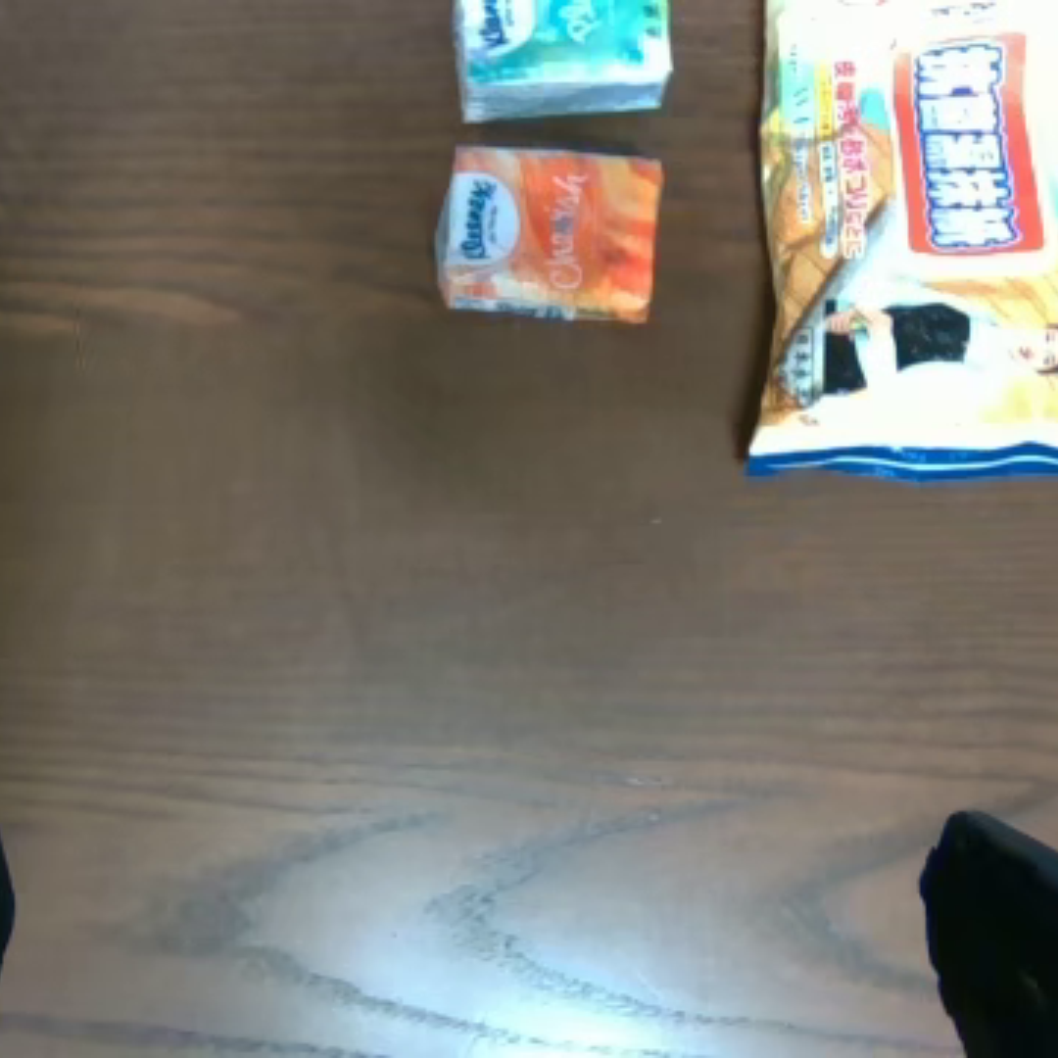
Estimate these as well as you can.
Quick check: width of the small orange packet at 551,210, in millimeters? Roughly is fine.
Around 73 mm, I'd say.

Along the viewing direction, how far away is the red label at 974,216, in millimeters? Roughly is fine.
I'd say 310 mm.

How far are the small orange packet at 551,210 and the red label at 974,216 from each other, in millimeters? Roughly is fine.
Best guess: 138 mm.

